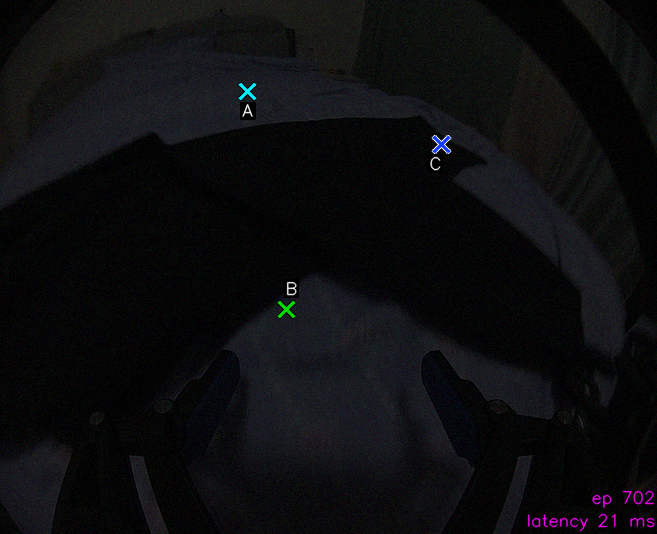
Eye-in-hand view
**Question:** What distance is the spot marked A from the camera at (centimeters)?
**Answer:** 40.2 cm

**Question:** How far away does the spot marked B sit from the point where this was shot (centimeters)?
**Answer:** 13.2 cm

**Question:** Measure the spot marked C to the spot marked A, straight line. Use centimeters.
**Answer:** 35.7 cm

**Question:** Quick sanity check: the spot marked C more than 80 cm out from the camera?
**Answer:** no

